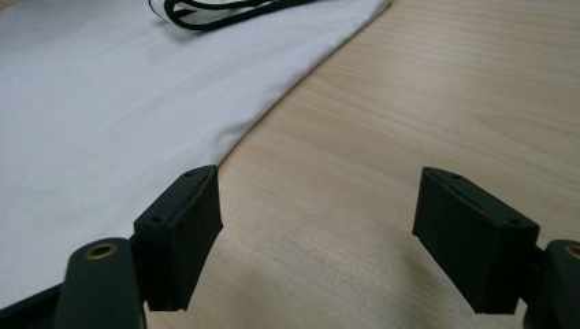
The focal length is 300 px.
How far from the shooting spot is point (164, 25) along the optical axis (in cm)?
24.2

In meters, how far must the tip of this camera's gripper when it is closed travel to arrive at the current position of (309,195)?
0.021

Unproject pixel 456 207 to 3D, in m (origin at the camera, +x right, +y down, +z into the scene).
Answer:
(0.043, 0.011, 0.076)

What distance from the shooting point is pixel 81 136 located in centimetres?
17.0

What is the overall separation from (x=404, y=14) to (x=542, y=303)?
0.678 feet

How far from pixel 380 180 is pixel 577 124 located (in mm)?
99

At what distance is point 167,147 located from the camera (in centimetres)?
15.7

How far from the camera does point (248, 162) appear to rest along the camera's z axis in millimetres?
147

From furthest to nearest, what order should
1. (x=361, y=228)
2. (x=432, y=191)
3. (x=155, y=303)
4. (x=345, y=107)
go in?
1. (x=345, y=107)
2. (x=361, y=228)
3. (x=432, y=191)
4. (x=155, y=303)

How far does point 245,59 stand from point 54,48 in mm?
167

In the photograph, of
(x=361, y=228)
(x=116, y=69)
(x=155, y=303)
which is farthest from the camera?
(x=116, y=69)

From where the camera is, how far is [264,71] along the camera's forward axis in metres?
0.186

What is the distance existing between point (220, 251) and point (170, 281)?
59 mm

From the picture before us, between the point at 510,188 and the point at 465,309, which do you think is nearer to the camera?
the point at 465,309

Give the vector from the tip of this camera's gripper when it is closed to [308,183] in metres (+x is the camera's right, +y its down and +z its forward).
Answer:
(0.000, 0.002, 0.024)

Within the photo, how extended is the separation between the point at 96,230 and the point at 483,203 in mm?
146

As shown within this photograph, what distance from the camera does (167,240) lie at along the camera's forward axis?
0.200 ft

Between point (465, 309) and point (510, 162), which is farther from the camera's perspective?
point (510, 162)

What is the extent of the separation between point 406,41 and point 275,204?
0.466ft

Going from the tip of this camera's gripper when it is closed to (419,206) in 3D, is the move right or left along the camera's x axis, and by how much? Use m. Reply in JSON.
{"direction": "right", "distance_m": 0.032}

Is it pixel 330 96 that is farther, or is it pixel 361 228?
pixel 330 96

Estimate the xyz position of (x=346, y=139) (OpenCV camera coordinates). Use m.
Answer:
(0.029, -0.013, 0.149)

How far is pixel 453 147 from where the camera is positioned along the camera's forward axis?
5.48 inches

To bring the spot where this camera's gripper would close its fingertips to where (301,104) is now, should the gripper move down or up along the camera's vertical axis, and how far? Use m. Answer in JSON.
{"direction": "up", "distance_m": 0.040}

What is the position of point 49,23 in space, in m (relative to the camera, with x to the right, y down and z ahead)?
(-0.216, -0.126, 0.266)

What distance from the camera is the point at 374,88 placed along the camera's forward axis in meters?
0.169

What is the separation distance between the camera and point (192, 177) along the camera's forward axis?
0.084 meters
